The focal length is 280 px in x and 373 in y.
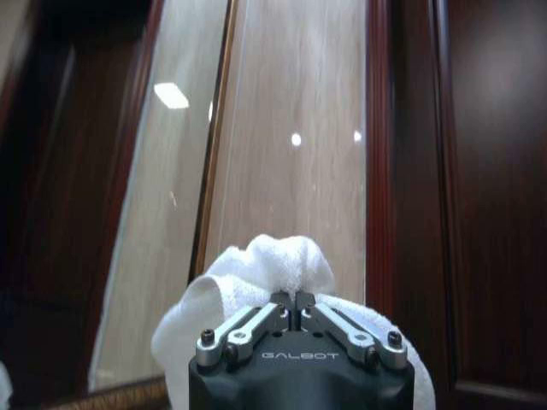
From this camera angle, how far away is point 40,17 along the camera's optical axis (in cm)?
128.9

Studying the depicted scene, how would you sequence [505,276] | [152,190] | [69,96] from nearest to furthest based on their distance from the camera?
[505,276] < [152,190] < [69,96]

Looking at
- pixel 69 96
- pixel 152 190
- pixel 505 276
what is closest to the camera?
pixel 505 276

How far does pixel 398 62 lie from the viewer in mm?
858

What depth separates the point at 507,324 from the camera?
2.062ft

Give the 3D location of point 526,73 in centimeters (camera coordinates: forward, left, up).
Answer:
(74.4, -65.7, 26.6)

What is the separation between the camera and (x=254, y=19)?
0.918 meters

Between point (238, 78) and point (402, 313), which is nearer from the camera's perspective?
point (402, 313)

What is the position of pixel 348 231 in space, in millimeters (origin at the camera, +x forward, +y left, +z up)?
(665, -164, -45)

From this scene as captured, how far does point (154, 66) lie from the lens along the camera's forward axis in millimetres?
937

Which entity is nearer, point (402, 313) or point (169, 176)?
point (402, 313)

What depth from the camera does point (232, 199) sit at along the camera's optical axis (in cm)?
76.5

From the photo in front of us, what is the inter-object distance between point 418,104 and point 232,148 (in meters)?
0.548

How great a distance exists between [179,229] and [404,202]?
24.06 inches

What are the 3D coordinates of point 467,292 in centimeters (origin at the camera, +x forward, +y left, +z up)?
(66.3, -45.0, -15.5)

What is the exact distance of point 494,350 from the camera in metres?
0.623

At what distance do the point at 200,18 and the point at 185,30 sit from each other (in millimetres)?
59

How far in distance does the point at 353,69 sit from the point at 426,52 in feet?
0.826

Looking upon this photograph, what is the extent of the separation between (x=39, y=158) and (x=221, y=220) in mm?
982

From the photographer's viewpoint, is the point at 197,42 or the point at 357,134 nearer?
the point at 357,134

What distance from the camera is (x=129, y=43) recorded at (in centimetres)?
120.3

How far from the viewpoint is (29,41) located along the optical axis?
4.066 ft

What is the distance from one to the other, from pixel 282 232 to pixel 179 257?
27.8cm
